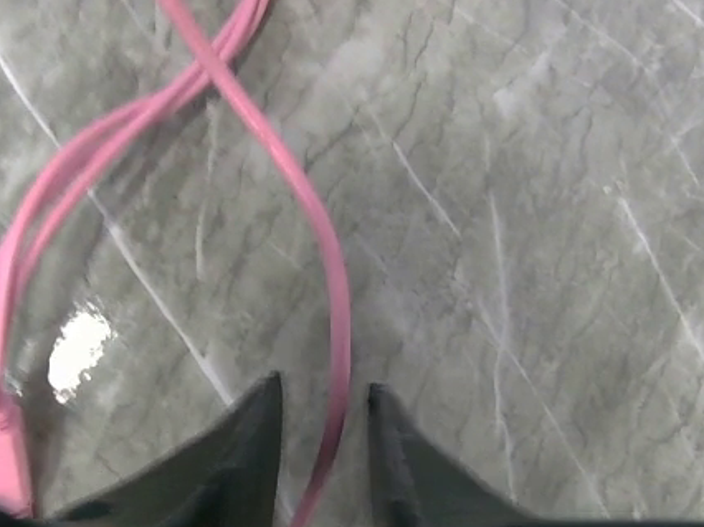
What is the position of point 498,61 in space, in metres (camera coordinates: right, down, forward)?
(0.041, -0.057, 0.187)

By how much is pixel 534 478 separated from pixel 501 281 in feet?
0.19

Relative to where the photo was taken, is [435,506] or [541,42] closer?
[435,506]

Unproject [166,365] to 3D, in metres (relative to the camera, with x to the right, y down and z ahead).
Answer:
(-0.048, 0.027, 0.166)

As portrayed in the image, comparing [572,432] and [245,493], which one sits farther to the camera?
[572,432]

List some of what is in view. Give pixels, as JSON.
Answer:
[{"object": "pink cable", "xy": [331, 248]}]

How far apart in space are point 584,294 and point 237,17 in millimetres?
122

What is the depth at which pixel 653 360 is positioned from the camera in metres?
0.19

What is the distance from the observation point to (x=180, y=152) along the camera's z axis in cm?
17.0

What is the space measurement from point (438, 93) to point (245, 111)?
2.11 inches

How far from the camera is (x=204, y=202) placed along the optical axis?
17.1 centimetres

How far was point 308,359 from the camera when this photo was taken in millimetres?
173

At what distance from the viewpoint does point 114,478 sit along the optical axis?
162 mm

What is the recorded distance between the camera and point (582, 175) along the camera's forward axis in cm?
19.0

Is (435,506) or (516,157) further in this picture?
(516,157)

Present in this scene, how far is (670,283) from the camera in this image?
0.19m

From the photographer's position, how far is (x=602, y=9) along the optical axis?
7.64 inches

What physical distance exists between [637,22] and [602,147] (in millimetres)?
39
